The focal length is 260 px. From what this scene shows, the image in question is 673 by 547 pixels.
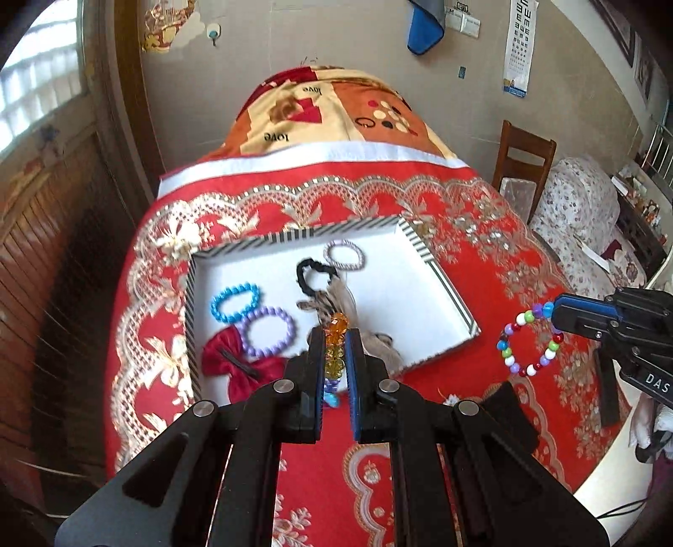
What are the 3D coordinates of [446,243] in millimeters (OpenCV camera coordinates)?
(202, -57, 430)

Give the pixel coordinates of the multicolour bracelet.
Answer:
[531, 344]

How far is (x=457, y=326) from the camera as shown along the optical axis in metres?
0.32

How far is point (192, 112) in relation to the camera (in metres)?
0.57

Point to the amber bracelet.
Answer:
(335,343)

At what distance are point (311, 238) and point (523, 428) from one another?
1.287 ft

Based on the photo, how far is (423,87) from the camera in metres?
0.67

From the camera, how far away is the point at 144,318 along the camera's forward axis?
29.2cm

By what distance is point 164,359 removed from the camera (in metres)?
0.26

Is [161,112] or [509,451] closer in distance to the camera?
[509,451]

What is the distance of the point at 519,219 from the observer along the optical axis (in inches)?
19.74

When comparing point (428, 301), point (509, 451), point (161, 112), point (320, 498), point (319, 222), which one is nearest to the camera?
point (509, 451)

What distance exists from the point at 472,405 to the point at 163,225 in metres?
0.49

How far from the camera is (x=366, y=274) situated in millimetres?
368

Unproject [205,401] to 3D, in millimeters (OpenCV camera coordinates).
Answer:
(-41, 41, 69)

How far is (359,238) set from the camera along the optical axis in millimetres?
411

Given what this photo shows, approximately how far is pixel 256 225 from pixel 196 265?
124 millimetres

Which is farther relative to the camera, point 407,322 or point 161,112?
point 161,112

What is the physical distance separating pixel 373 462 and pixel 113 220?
0.70 meters
